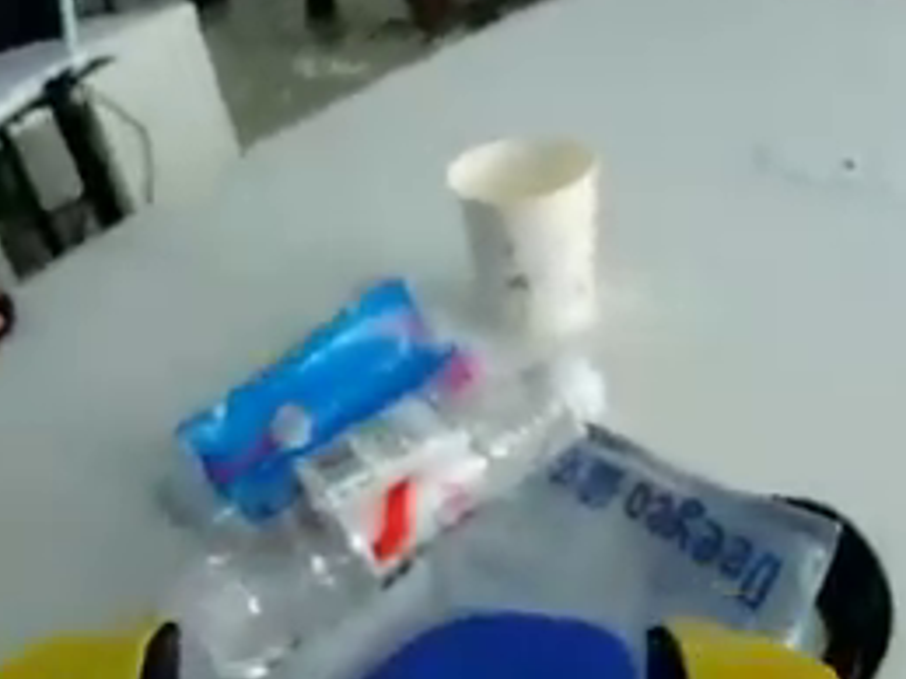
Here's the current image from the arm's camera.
Tip to tip, the paper cup measures about 99 mm.
In reality, the paper cup is 59 mm wide.
